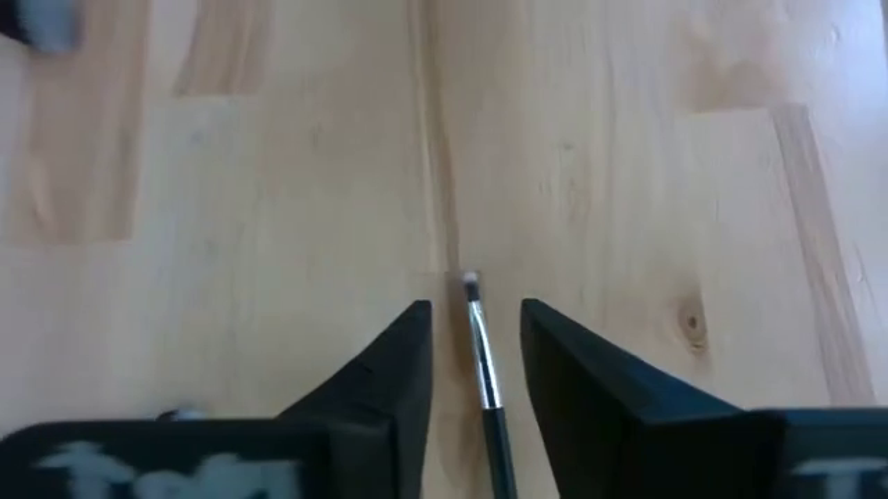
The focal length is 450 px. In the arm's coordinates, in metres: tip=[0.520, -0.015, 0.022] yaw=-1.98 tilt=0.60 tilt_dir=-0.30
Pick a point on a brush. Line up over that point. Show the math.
Brush: pixel (491, 402)
Going straight down, the gripper lands at: (483, 327)
Offset right in the picture ≈ 0.002 m
Offset up in the picture ≈ -0.021 m
Picture right, in the arm's axes = (cos(yaw), sin(yaw)) = (cos(-1.98), sin(-1.98)) = (-0.398, -0.917)
Picture up, in the arm's axes = (-sin(yaw), cos(yaw)) = (0.917, -0.398)
Move = offset right × picture right + offset up × picture up = 0.002 × (-0.398, -0.917) + (-0.021) × (0.917, -0.398) = (-0.020, 0.007) m
Goal = tip + move = (0.520, -0.015) + (-0.020, 0.007) = (0.500, -0.008) m
Length of the move = √((-0.020)² + 0.007²) = 0.021 m
Already lined up (within 0.02 m)? 0.021 ≥ 0.02, so no
